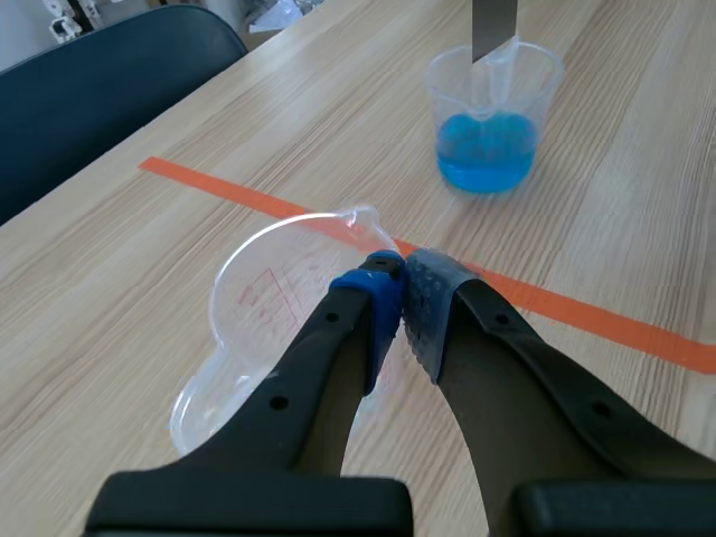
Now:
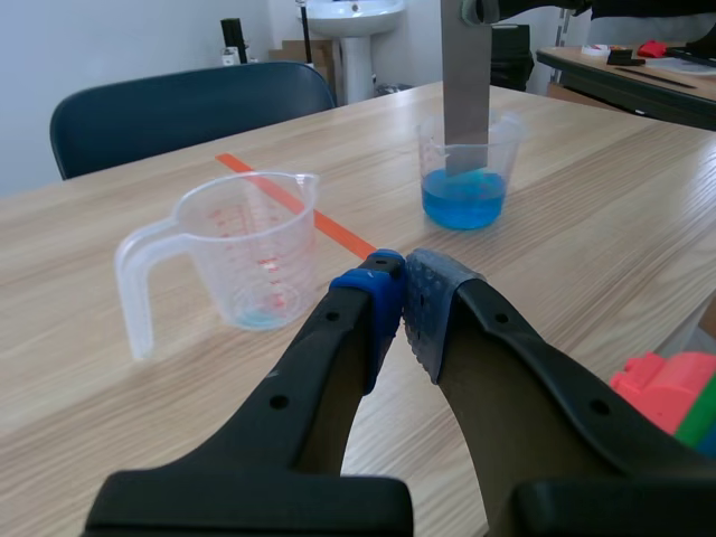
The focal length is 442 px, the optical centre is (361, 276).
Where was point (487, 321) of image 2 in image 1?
on the gripper
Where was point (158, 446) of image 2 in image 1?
out of view
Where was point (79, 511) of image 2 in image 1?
out of view
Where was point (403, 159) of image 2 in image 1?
[373, 108]
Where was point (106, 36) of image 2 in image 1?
out of view
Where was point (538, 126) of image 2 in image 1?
hidden
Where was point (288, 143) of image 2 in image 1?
[221, 121]
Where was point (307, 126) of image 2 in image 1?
[229, 89]
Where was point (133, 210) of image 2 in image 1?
[81, 281]
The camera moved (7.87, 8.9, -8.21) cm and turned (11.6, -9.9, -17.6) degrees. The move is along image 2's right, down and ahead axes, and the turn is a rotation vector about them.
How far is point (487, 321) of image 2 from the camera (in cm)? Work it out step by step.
Same point in image 1: it moves with the camera, so can't triangulate
Depth ≈ 9.0 cm
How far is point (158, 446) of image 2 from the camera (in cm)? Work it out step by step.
Same point in image 1: out of view, so can't triangulate
Depth ≈ 23.7 cm
